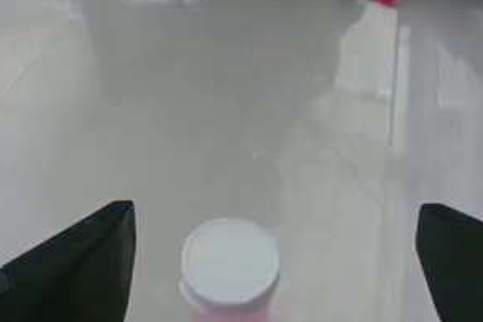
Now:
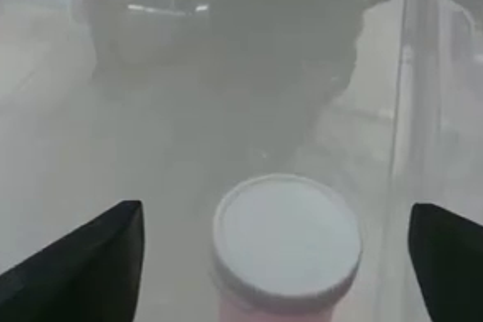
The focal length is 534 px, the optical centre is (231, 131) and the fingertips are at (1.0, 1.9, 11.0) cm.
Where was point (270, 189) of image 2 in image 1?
[222, 229]
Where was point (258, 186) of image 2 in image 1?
[215, 226]
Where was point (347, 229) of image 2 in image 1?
[272, 253]
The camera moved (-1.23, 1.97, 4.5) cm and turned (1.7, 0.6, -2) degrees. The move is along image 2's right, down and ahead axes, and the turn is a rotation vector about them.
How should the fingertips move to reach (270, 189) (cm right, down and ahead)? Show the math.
Same point in image 1: (222, 229)
Lens distortion: small
Without the rotation = (222, 229) rotated by (-1.7, -0.6, 2) degrees = (213, 245)
Shift in x = 213 − 270 = -57 px
Pixels from centre = 213 − 231 = -18 px
Depth = (focal length × move right − pixels from centre × move ahead) ÷ shift = (534 × (-1.23) − (-18) × 4.5) ÷ (-57) = (-656.82 − (-81)) ÷ (-57) = -575.82 ÷ (-57) = 10.1 cm
Right of the camera = (x − centre x) × depth ÷ focal length = (270 − 231) × 10.1 ÷ 534 = 0.7 cm
Down from the camera = (y − centre y) × depth ÷ focal length = (189 − 131) × 10.1 ÷ 534 = 1.1 cm
Offset = (right, down, depth) − fingertips = (0.7, 1.1, 10.1) − (1.0, 1.9, 11.0) = (-0.3, -0.8, -0.9) cm
Would closing now pinch that exact spot? maybe
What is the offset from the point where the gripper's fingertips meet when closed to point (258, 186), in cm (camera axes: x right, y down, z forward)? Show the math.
Same point in image 1: (215, 226)
Lens distortion: small
Without the rotation = (215, 226) rotated by (-1.7, -0.6, 2) degrees = (206, 242)
Shift in y = 242 − 186 = 56 px
Pixels from centre = 242 − 131 = 111 px
Depth = (focal length × move down − pixels from centre × move ahead) ÷ shift = (534 × 1.97 − 111 × 4.5) ÷ 56 = (1051.98 − 499.5) ÷ 56 = 552.48 ÷ 56 = 9.9 cm
Right of the camera = (x − centre x) × depth ÷ focal length = (258 − 231) × 9.9 ÷ 534 = 0.5 cm
Down from the camera = (y − centre y) × depth ÷ focal length = (186 − 131) × 9.9 ÷ 534 = 1.0 cm
Offset = (right, down, depth) − fingertips = (0.5, 1.0, 9.9) − (1.0, 1.9, 11.0) = (-0.5, -0.9, -1.1) cm
Would closing now pinch that exact spot? maybe
